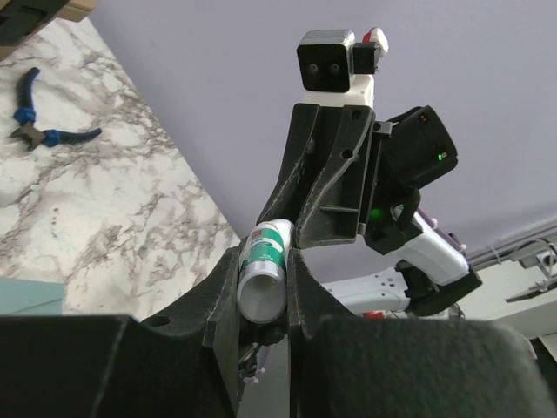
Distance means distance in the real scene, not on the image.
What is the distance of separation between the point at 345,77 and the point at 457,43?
50.8cm

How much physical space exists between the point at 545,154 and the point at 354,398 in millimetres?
873

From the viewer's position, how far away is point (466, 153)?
0.722 meters

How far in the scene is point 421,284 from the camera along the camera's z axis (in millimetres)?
551

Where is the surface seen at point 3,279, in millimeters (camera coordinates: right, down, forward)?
(-281, 67, 341)

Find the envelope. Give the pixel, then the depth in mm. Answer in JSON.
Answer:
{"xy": [25, 297], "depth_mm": 351}

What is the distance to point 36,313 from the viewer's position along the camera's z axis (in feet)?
1.161

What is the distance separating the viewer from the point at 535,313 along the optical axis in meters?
2.728

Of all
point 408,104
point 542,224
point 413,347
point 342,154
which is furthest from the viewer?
point 542,224

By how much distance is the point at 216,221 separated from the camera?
782 mm

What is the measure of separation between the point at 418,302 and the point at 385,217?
26.0 cm

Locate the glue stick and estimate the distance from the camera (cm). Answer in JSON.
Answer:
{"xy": [264, 279], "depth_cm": 10.6}

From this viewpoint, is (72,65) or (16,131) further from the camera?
(72,65)

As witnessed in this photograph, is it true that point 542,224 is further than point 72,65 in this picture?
Yes

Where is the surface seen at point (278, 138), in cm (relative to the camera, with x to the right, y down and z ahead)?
(-0.8, -17.1, 77.4)

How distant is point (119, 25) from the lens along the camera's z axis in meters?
0.714

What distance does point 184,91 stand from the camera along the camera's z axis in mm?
755

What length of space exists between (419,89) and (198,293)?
0.714 m

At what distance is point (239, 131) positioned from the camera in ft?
2.550
